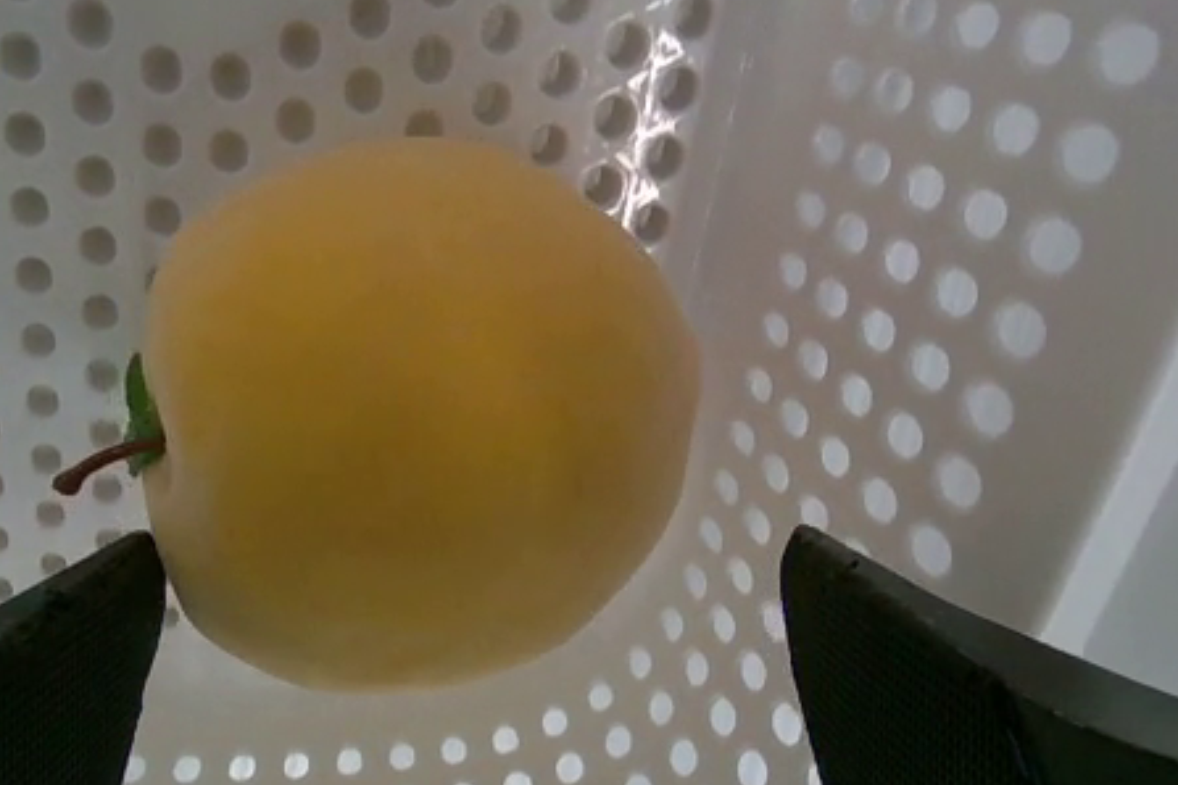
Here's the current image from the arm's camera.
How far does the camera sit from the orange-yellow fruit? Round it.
Approx. 12 cm.
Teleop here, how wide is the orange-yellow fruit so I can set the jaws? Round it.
Approx. 7 cm.
